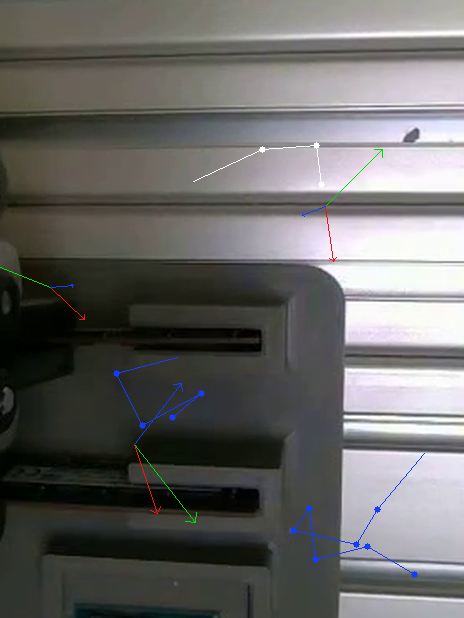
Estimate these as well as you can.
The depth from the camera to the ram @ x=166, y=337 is 0.162 m.
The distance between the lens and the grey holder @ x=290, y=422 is 0.165 m.
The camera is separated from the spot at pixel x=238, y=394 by 0.165 m.
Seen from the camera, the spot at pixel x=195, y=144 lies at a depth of 0.172 m.
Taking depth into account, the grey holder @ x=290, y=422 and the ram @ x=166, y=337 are 0.037 m apart.
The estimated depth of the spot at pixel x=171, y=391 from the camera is 0.167 m.
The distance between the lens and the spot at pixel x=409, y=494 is 0.173 m.
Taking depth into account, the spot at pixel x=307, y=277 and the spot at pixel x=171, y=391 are 0.044 m apart.
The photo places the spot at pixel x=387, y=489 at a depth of 0.173 m.
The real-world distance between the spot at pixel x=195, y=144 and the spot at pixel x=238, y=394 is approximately 0.066 m.
